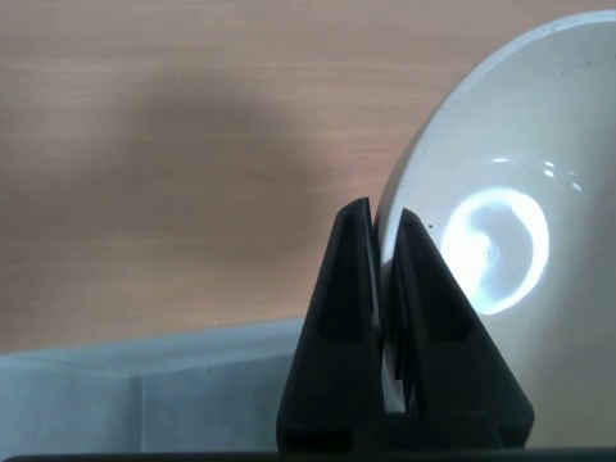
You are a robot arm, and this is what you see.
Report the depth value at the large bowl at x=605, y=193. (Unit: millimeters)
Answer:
roughly 152 mm
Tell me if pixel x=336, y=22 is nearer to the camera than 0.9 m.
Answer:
yes
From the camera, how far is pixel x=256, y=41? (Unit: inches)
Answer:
roughly 14.6 in
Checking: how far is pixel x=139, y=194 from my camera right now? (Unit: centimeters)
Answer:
roughly 31.8 cm
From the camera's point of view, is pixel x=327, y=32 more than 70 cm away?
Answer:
no
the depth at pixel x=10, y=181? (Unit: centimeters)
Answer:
roughly 30.8 cm
